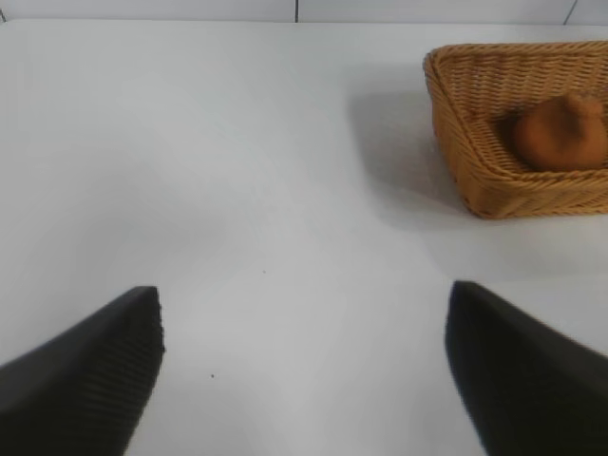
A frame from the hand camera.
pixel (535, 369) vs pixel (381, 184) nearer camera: pixel (535, 369)
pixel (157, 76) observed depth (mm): 577
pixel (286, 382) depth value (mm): 340
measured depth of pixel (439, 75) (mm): 463
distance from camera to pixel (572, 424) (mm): 72
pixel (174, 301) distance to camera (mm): 379
